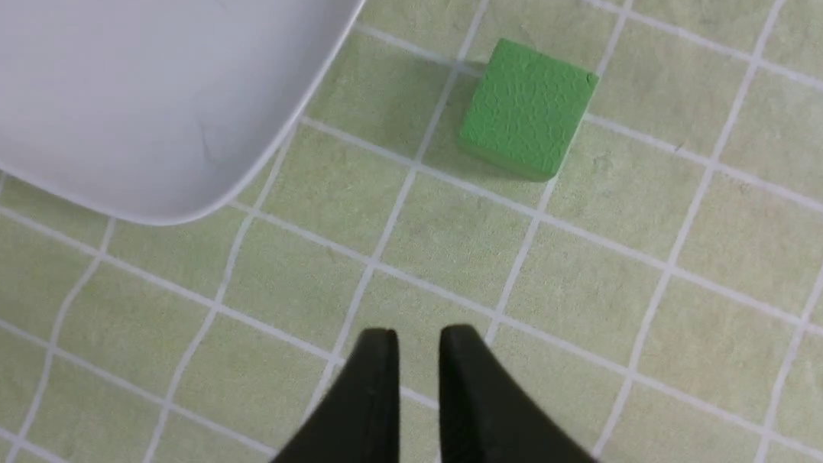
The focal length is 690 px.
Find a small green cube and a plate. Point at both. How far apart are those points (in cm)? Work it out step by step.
Small green cube: at (529, 102), depth ≈ 22.2 cm
Plate: at (112, 41), depth ≈ 26.9 cm
Gap in the image plane ≈ 15.5 cm
Depth gap = 26.9 - 22.2 = 4.7 cm
Straight-line distance = √(gap in the image plane² + depth gap²) = √(15.5² + 4.7²) = 16.2 cm
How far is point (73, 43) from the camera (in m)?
0.271
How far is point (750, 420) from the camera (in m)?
0.242
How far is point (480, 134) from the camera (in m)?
0.223
